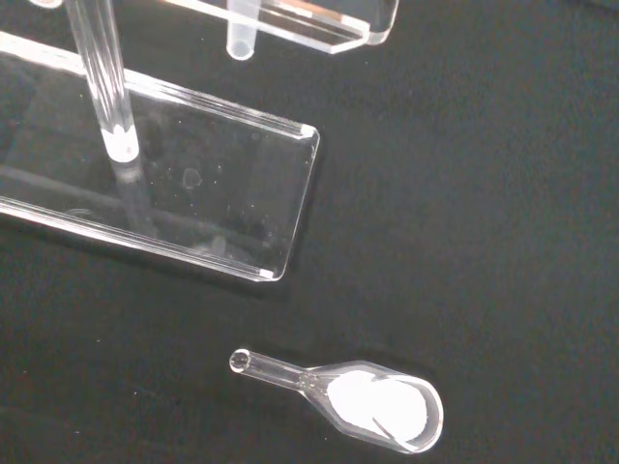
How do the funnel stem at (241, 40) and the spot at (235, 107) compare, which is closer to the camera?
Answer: funnel stem at (241, 40)
